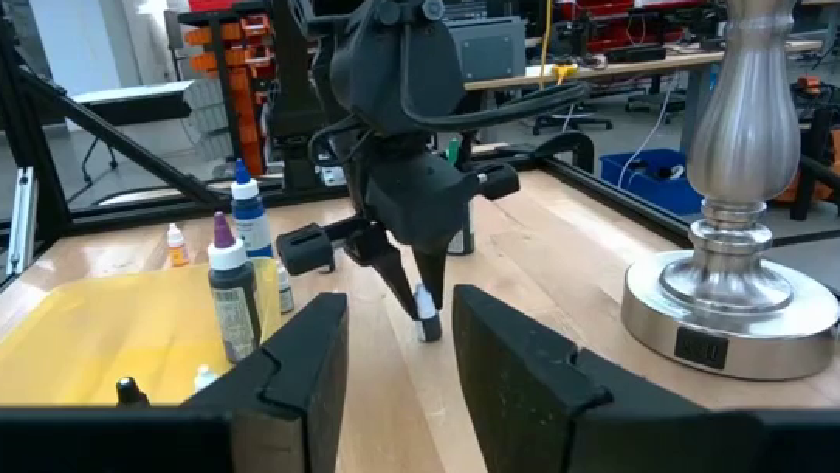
Along the approach direction, how far is the small bottle at <231, 269> past the fingertips? approximately 222mm
How far to the left or right of where the gripper is pointing is the small bottle at <231, 269>? left 97mm
